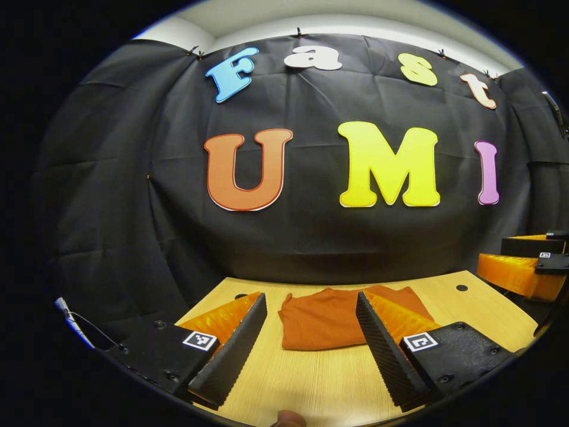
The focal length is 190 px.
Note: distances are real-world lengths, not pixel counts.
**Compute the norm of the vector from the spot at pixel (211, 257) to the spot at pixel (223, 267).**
~6.6 centimetres

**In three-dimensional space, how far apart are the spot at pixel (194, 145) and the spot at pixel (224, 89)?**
~28.2 centimetres

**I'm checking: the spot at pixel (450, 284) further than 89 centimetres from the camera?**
no

